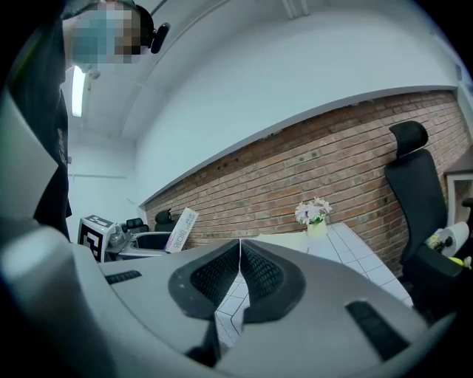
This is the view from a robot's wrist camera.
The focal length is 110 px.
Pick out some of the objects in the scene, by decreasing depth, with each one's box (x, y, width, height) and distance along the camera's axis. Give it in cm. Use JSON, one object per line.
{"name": "black office chair", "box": [154, 210, 23, 22], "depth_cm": 126.6}
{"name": "white flower pot", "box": [307, 219, 20, 20], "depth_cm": 48.9}
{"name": "white box", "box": [164, 207, 34, 45], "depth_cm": 17.8}

